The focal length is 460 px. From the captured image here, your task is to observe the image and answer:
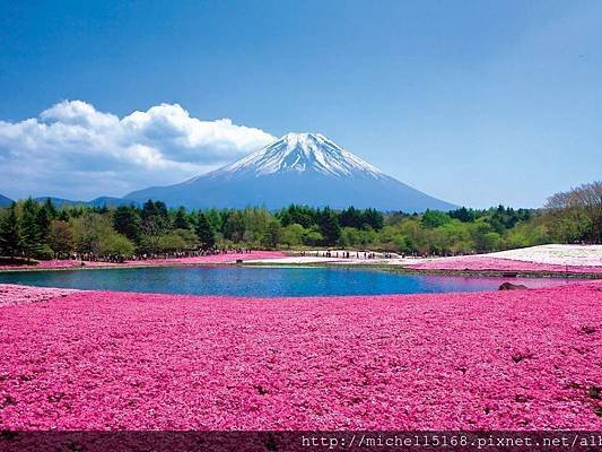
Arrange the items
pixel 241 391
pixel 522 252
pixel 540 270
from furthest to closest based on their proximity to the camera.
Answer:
pixel 522 252 > pixel 540 270 > pixel 241 391

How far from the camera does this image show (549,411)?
713cm

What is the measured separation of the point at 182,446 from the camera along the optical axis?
6.11 meters

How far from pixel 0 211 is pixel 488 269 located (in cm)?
7743

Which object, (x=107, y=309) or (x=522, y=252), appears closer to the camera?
(x=107, y=309)

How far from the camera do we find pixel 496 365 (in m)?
9.06

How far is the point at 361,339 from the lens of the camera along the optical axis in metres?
11.1

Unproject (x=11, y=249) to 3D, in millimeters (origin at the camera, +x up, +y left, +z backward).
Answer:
(-3014, 37429, -59306)

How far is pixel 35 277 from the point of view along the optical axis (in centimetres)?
4567

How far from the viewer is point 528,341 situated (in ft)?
34.5

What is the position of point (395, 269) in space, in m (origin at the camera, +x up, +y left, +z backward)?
(-4.91, -10.67, -52.18)

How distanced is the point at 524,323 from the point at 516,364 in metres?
3.70

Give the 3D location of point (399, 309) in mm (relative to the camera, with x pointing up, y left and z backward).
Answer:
(-2797, -3302, -15593)

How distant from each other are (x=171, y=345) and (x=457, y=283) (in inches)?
1287

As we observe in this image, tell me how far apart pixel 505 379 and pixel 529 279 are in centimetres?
3688

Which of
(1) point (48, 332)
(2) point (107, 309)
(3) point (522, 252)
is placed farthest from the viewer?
(3) point (522, 252)

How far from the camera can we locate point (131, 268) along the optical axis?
5927cm

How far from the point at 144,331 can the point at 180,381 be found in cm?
427

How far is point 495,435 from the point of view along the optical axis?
6.51 m

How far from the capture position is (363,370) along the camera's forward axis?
896cm

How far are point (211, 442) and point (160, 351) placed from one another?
450 centimetres

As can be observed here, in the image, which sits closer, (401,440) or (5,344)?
(401,440)

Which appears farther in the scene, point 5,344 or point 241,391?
point 5,344
